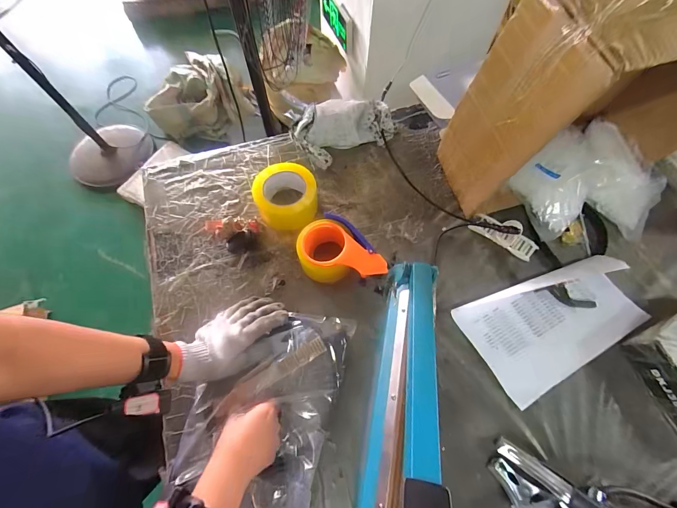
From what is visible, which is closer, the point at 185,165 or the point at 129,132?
the point at 185,165

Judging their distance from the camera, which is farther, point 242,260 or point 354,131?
point 354,131

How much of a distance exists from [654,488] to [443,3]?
5.184ft

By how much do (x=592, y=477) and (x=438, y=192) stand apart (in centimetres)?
51.6

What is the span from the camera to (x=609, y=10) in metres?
0.320

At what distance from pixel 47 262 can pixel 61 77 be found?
109.5cm

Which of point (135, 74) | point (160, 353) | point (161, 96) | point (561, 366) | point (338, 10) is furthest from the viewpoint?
point (135, 74)

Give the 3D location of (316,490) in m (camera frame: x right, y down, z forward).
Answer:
(-0.031, 0.334, 0.432)

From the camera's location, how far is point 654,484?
0.432 metres

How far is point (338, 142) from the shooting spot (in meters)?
0.662

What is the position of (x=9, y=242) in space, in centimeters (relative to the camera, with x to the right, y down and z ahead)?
(-168.1, -5.7, 156.4)

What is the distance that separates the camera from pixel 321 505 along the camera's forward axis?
0.421 m

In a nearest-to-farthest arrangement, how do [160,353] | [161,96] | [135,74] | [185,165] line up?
1. [160,353]
2. [185,165]
3. [161,96]
4. [135,74]

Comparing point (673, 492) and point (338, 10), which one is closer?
point (673, 492)

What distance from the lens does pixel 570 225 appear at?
58.1cm

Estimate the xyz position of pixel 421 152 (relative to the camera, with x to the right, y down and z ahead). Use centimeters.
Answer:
(18.9, -23.0, 69.5)

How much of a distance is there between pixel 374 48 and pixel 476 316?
4.973 ft

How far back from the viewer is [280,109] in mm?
1338

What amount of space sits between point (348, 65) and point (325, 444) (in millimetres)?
1516

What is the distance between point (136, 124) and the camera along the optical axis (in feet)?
5.256

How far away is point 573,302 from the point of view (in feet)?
1.804

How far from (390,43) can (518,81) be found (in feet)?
4.449

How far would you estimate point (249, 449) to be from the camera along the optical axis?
0.384m
